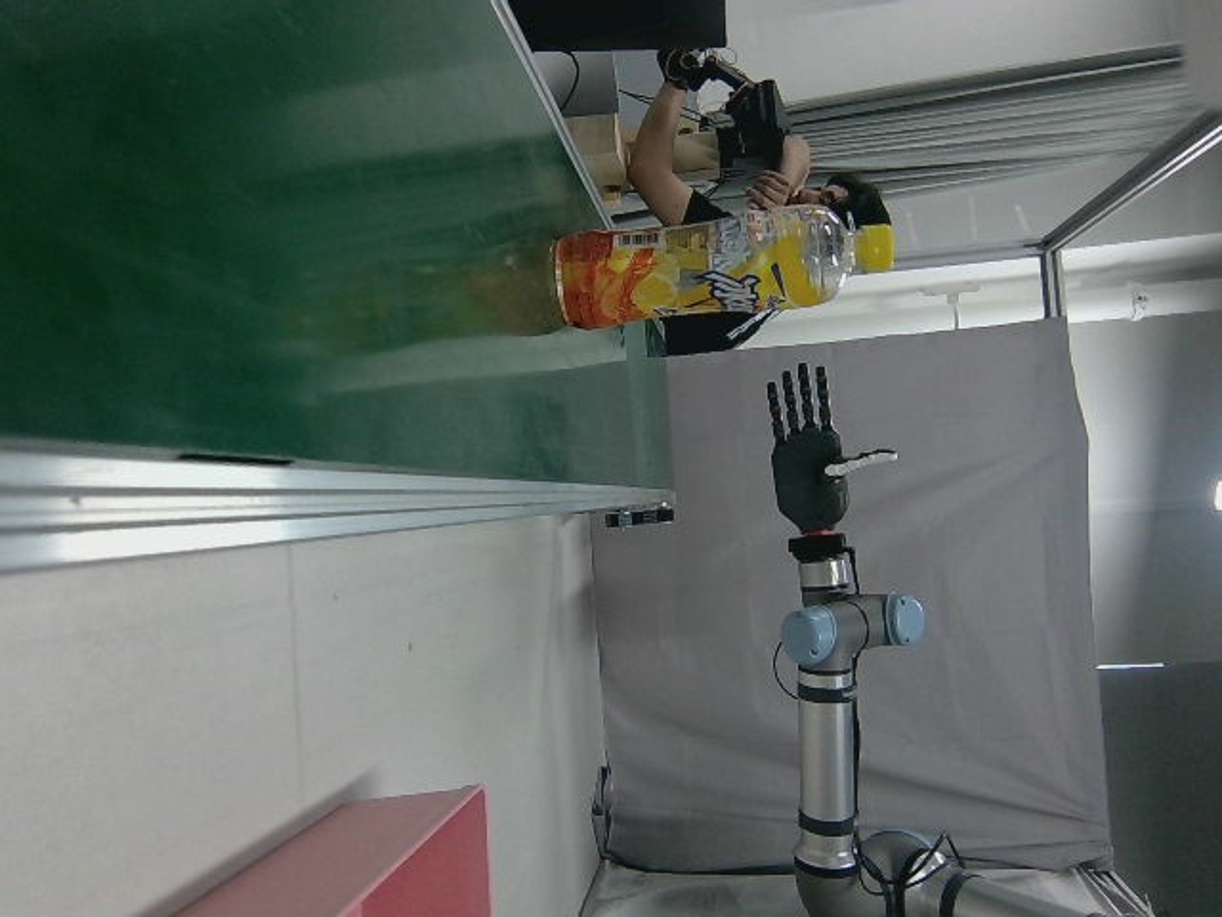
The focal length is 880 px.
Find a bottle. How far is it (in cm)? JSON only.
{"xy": [787, 256], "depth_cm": 57.6}
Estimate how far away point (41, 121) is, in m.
0.144
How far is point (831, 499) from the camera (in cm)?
130.1
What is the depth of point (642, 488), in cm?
105.0
